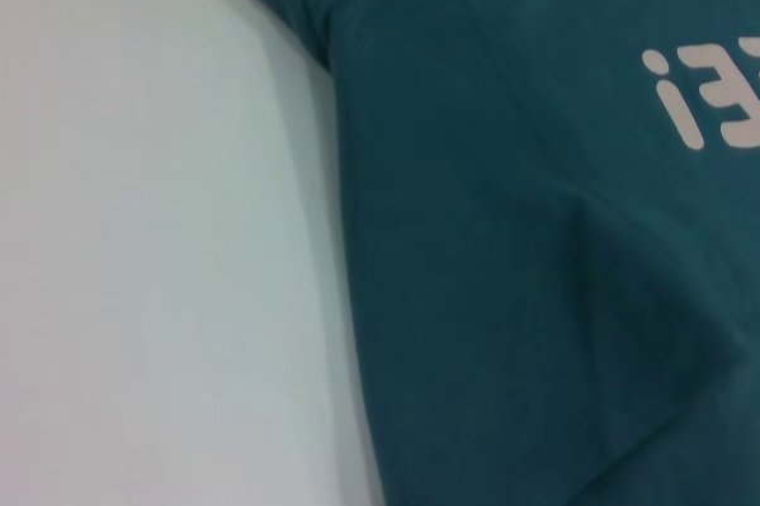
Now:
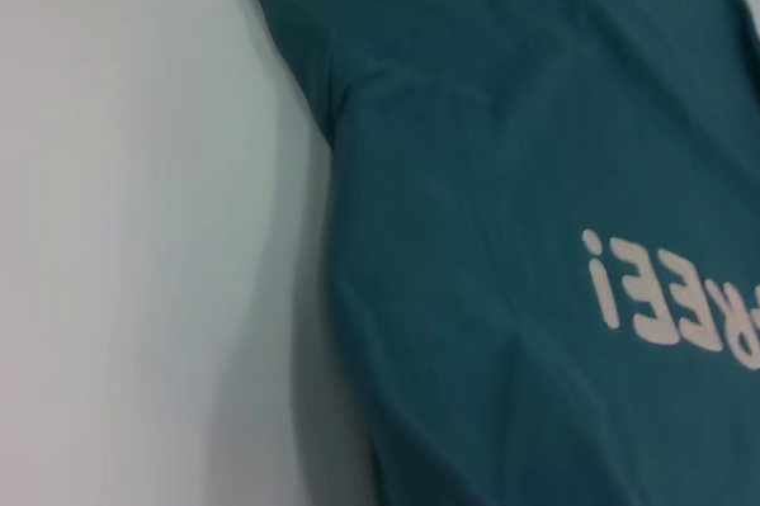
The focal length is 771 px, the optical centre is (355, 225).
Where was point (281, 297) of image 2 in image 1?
[319, 254]
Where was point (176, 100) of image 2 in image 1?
[165, 95]
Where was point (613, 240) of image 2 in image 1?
[680, 50]
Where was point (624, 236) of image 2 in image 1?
[693, 41]
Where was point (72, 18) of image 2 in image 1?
[42, 52]
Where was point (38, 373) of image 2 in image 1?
[107, 406]
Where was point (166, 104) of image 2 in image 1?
[156, 103]
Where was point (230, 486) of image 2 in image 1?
[312, 450]
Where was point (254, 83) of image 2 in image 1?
[238, 43]
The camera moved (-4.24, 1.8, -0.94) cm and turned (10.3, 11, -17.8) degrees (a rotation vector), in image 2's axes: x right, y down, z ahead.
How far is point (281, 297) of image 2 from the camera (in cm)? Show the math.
Same point in image 1: (319, 254)
Lens distortion: small
Without the rotation = (319, 254) rotated by (-10.3, -11, 17.8) degrees = (137, 359)
Parallax in x = 137 − 281 = -144 px
Pixels from centre = 137 − 355 = -218 px
Depth = (focal length × move right − pixels from centre × move ahead) / parallax = (771 × (-4.24) − (-218) × (-0.94)) / (-144) = (-3269.04 − 204.92) / (-144) = -3473.96 / (-144) = 24.1 cm
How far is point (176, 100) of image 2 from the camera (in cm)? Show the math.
Same point in image 1: (165, 95)
Lens distortion: small
Without the rotation = (165, 95) rotated by (-10.3, -11, 17.8) degrees = (37, 152)
Parallax in x = 37 − 176 = -139 px
Pixels from centre = 37 − 355 = -318 px
Depth = (focal length × move right − pixels from centre × move ahead) / parallax = (771 × (-4.24) − (-318) × (-0.94)) / (-139) = (-3269.04 − 298.92) / (-139) = -3567.96 / (-139) = 25.7 cm
